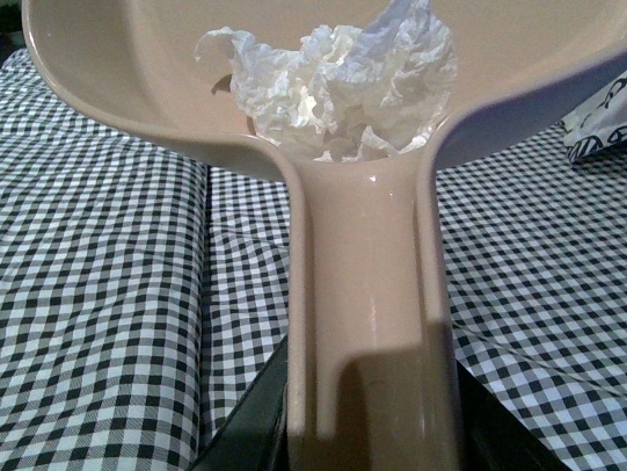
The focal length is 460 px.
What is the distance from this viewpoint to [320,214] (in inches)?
3.74

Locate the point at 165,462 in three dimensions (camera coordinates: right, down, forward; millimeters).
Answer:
(-103, 157, 315)

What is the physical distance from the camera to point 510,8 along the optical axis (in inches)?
6.42

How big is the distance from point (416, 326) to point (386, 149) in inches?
2.87

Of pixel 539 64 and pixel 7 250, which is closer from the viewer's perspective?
pixel 539 64

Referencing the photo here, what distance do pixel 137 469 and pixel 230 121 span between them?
0.826 ft

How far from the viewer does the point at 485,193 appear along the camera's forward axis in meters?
0.725

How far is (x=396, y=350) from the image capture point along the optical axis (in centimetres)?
8.0

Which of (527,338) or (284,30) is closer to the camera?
(284,30)

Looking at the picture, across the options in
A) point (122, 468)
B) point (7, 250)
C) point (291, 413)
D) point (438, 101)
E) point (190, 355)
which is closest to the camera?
point (291, 413)

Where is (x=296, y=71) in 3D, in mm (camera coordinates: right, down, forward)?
(-6, -55, 158)

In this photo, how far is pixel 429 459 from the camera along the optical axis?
0.071m

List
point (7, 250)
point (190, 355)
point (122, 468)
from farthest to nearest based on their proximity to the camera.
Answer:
point (7, 250)
point (190, 355)
point (122, 468)

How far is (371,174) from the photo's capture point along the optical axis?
0.099 m

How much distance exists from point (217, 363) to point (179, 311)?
72mm

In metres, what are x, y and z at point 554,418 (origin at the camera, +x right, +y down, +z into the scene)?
(0.213, 0.162, 0.399)

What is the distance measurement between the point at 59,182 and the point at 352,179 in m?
0.638

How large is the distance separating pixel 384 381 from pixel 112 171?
25.81 inches

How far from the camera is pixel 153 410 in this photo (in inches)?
13.37

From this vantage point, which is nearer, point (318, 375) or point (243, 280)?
point (318, 375)

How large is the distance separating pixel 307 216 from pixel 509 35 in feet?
0.385

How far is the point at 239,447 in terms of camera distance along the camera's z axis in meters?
0.066

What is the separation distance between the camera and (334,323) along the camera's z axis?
0.084m
